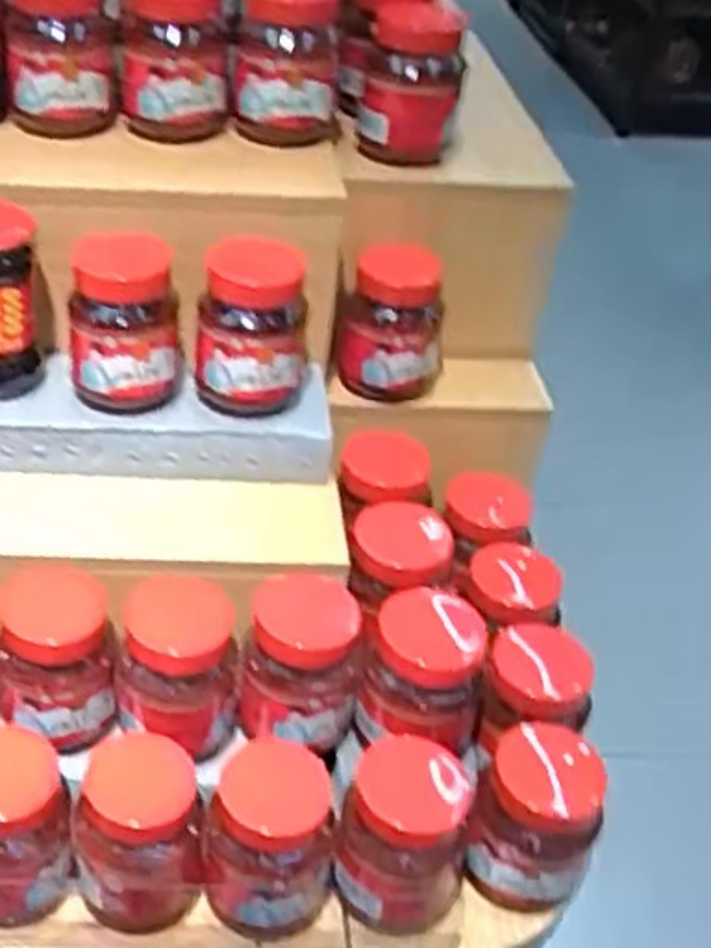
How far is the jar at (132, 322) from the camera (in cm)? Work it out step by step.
Edges: (117, 229), (130, 415)
True span ≈ 13.8 cm
Apparent span = √((130 - 117)² + (415 - 229)²) = 186 px
Focal length ≈ 1090 px
Distance from the camera = focal length · true span / apparent span = 1090 · 13.8 / 186 = 80.9 cm
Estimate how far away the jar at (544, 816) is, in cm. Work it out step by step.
Edges: (536, 721), (536, 912)
True span ≈ 12.9 cm
Apparent span = 912 - 721 = 191 px
Distance from the camera = focal length · true span / apparent span = 1090 · 12.9 / 191 = 73.6 cm
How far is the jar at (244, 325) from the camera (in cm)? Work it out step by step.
Edges: (251, 234), (251, 418)
True span ≈ 13.7 cm
Apparent span = 418 - 234 = 184 px
Distance from the camera = focal length · true span / apparent span = 1090 · 13.7 / 184 = 81.2 cm
